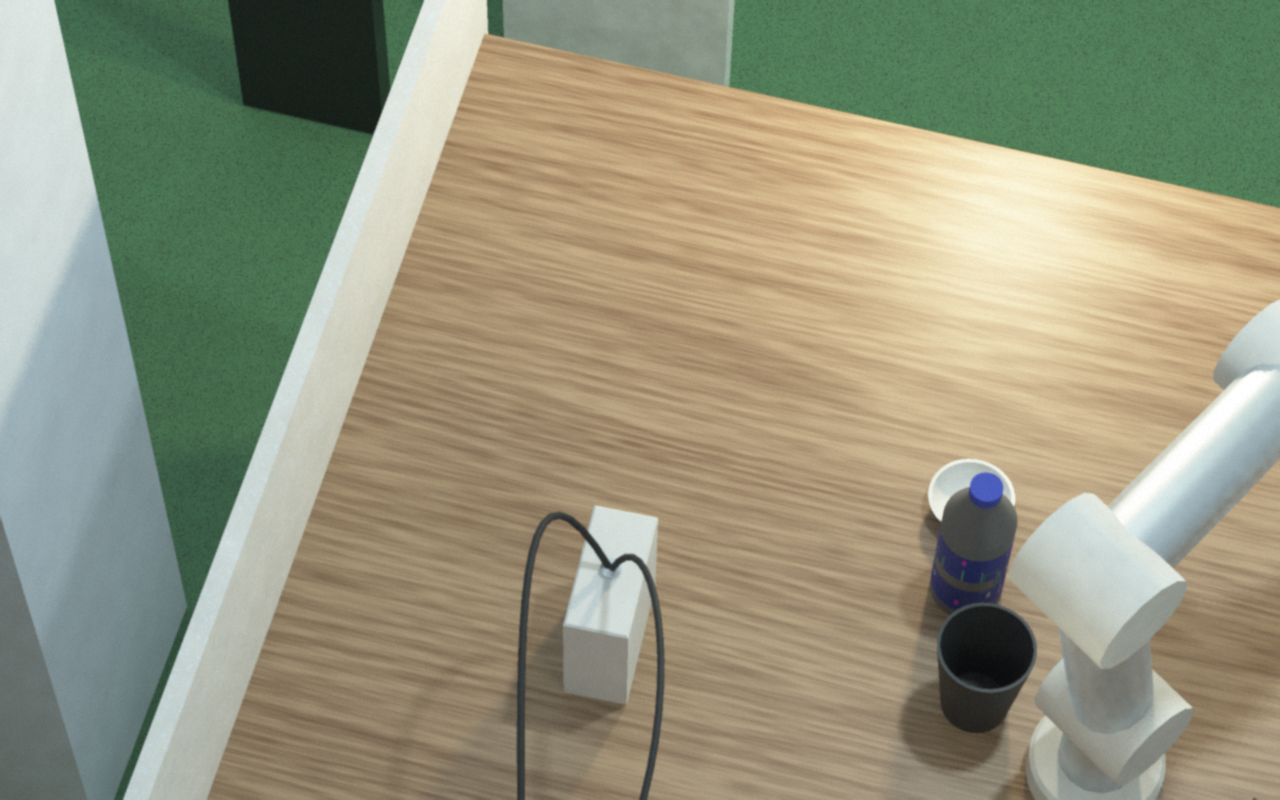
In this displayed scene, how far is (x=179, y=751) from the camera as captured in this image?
9.265 feet

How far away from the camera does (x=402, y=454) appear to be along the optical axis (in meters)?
3.16

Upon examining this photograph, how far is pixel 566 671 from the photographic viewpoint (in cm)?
298.9

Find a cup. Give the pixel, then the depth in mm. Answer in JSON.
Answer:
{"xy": [983, 664], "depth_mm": 3028}

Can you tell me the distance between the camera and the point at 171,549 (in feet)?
12.62

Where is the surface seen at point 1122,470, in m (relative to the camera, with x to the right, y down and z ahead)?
(0.462, 0.067, 3.160)

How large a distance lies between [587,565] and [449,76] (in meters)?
0.60

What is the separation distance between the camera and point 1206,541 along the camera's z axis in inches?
122.86

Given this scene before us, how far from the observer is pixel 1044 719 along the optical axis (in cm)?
298.4

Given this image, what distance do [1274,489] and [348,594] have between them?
34.87 inches

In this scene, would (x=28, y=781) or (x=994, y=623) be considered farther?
(x=28, y=781)

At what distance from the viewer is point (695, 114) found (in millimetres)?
3372

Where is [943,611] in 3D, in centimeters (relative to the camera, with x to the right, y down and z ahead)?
(28.3, 19.7, 307.8)

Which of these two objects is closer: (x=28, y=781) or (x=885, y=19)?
(x=28, y=781)

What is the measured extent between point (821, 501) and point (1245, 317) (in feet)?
1.55

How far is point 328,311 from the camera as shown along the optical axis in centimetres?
300.8

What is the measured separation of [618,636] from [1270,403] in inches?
24.21

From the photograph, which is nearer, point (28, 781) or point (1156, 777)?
point (1156, 777)
